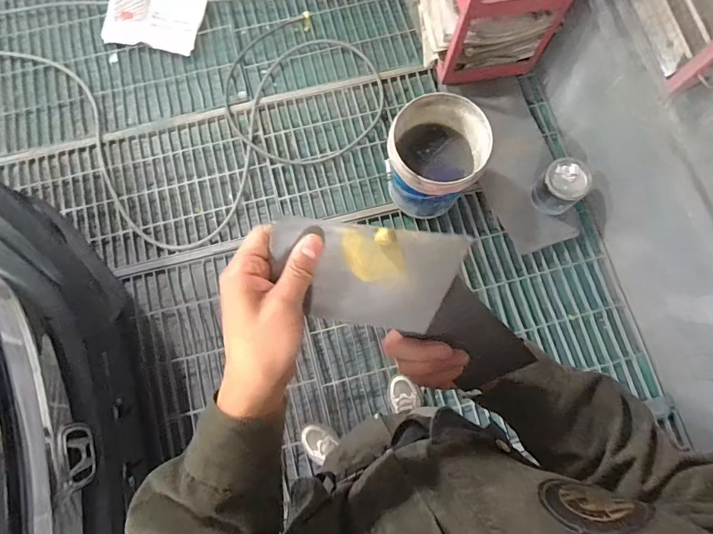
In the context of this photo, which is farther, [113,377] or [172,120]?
[172,120]

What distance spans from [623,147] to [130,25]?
1.99 metres

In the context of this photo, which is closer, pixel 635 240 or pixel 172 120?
pixel 635 240

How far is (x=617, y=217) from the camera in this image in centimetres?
146.2

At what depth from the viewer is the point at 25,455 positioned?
34.31 inches

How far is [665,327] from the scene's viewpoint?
1.38 meters

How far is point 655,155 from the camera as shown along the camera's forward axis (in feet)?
4.07

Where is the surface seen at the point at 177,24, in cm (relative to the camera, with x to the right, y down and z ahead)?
(-76.4, -103.3, 181.1)

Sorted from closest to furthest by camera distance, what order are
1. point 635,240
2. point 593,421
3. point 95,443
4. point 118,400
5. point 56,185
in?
point 593,421
point 95,443
point 118,400
point 635,240
point 56,185

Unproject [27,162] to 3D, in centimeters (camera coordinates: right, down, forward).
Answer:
(-132.6, -42.1, 171.4)

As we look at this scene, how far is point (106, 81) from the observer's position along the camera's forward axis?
5.903ft

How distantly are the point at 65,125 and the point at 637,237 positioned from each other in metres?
2.21

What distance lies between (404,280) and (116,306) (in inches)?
47.90

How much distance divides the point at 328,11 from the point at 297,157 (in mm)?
683

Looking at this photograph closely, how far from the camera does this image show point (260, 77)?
1752mm

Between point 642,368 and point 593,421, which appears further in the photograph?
point 642,368

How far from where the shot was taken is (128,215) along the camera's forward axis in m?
1.67

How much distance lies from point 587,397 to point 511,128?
1.43 meters

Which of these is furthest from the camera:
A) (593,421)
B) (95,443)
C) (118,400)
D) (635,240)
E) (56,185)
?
(56,185)

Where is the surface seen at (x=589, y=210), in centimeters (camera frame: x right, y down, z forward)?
(85.1, -20.5, 155.1)

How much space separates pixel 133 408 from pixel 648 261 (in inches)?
64.41

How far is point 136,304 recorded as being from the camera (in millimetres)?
1567

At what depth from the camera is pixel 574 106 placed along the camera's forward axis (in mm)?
1515
